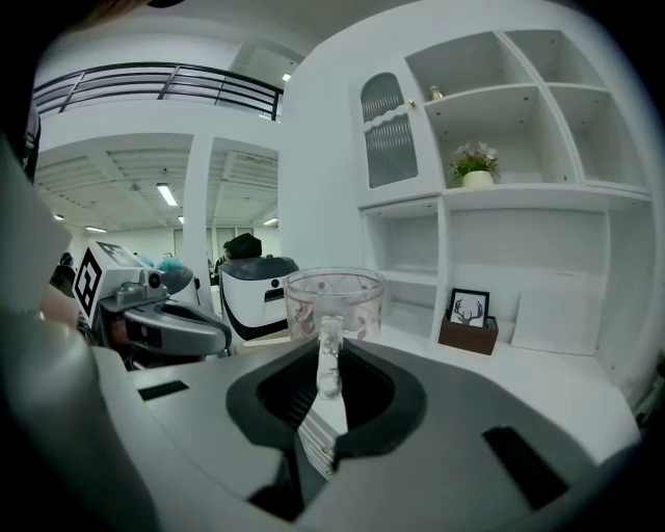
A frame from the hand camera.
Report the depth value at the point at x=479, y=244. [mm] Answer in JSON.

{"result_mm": 478}

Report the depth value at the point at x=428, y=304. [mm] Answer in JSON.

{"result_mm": 644}

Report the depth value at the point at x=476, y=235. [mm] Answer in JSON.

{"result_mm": 483}

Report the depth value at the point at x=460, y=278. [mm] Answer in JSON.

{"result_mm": 540}

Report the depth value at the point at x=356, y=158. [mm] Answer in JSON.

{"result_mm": 549}

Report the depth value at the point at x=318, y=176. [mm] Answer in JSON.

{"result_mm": 1136}

